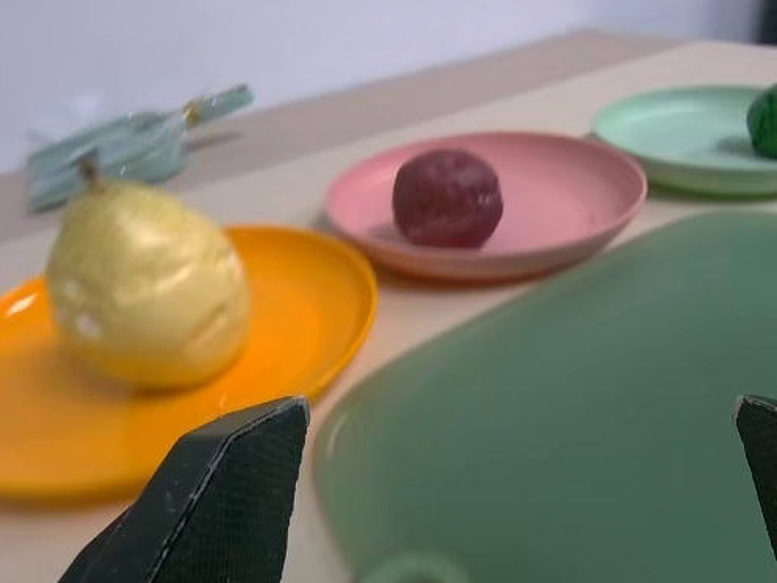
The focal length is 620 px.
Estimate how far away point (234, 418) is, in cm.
8.5
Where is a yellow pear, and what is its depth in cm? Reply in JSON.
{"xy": [145, 276], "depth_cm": 21.9}
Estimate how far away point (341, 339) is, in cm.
27.2
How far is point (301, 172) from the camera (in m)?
0.49
